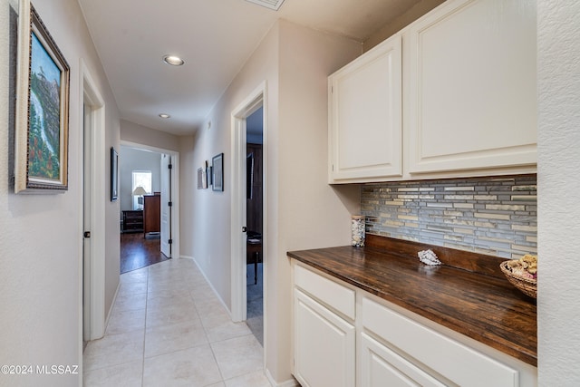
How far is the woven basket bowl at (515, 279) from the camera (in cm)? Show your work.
Opposite edges: (500, 263), (537, 293)
Actual size ≈ 16.0 cm
Apparent size = √((537 - 500)² + (293 - 263)²) = 48 px
Focal length ≈ 280 px
Distance from the camera = focal length · actual size / apparent size = 280 · 16.0 / 48 = 93.3 cm
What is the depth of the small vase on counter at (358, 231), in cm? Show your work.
Opposite edges: (358, 215), (358, 247)
Actual size ≈ 22.1 cm
Apparent size = 247 - 215 = 32 px
Distance from the camera = focal length · actual size / apparent size = 280 · 22.1 / 32 = 193.4 cm
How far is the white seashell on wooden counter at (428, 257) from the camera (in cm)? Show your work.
Opposite edges: (417, 253), (441, 263)
Actual size ≈ 14.2 cm
Apparent size = √((441 - 417)² + (263 - 253)²) = 26 px
Distance from the camera = focal length · actual size / apparent size = 280 · 14.2 / 26 = 152.9 cm
